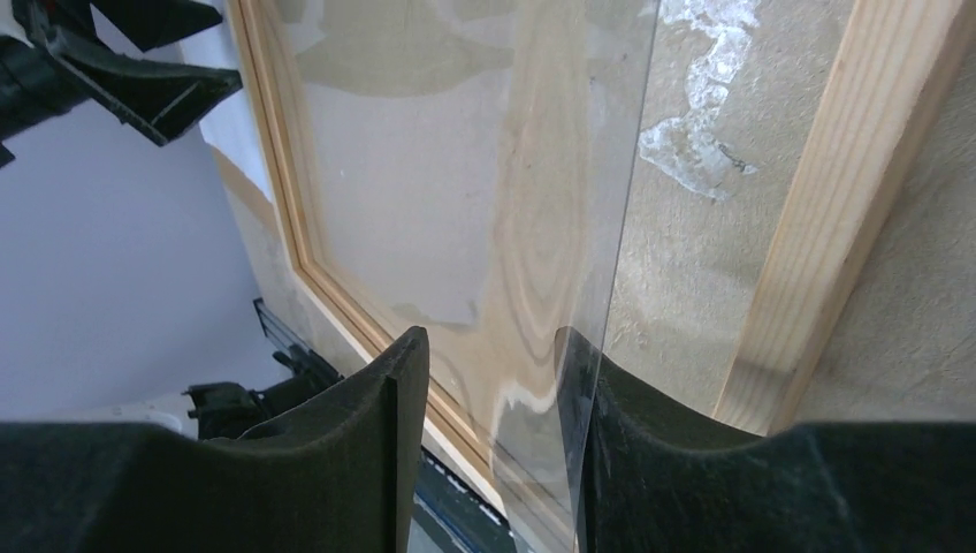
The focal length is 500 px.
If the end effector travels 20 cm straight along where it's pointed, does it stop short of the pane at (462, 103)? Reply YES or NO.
NO.
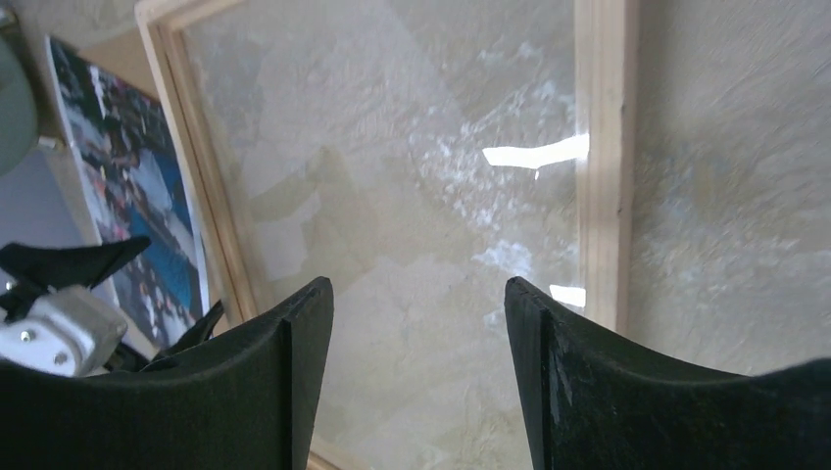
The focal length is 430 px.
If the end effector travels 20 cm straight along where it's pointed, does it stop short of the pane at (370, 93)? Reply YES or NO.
NO.
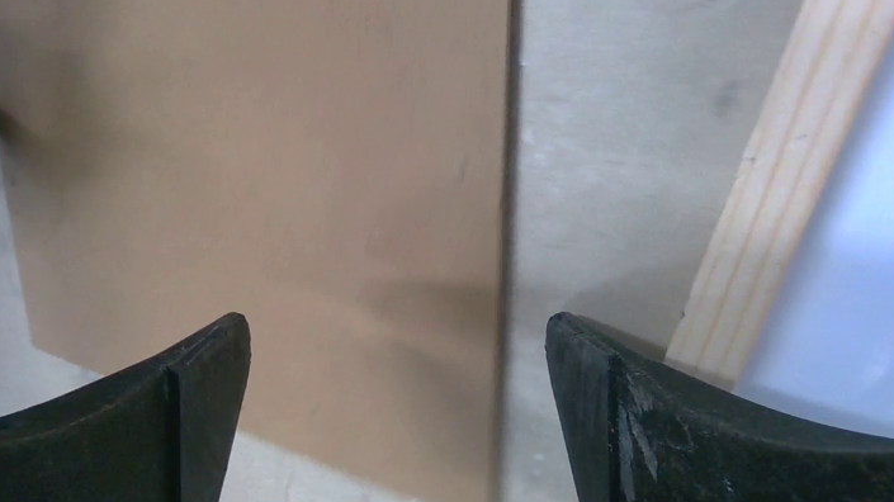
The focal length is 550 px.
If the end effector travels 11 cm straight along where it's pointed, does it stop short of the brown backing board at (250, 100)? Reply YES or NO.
NO.
